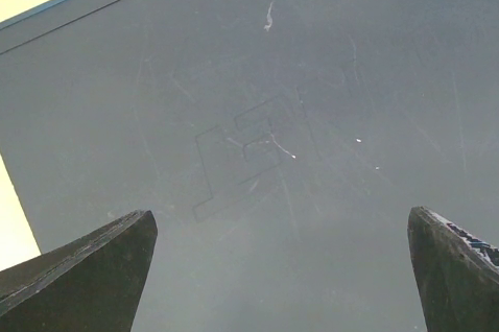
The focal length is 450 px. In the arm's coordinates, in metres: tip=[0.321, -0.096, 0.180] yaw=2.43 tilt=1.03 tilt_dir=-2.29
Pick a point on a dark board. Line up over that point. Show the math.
Dark board: at (391, 50)
Where the gripper would land: (287, 223)
Gap right in the picture ≈ 0.066 m
Gap up in the picture ≈ 0.109 m
Picture right, in the arm's axes = (cos(yaw), sin(yaw)) = (cos(2.43), sin(2.43)) = (-0.757, 0.653)
Picture up, in the arm's axes = (-sin(yaw), cos(yaw)) = (-0.653, -0.757)
Move = gap right × picture right + gap up × picture up = 0.066 × (-0.757, 0.653) + 0.109 × (-0.653, -0.757) = (-0.121, -0.039) m
Target = tip + move = (0.321, -0.096) + (-0.121, -0.039) = (0.200, -0.135) m
Distance to move = √((-0.121)² + (-0.039)²) = 0.127 m
Lined up before the move (within 0.02 m)? 0.127 ≥ 0.02, so no
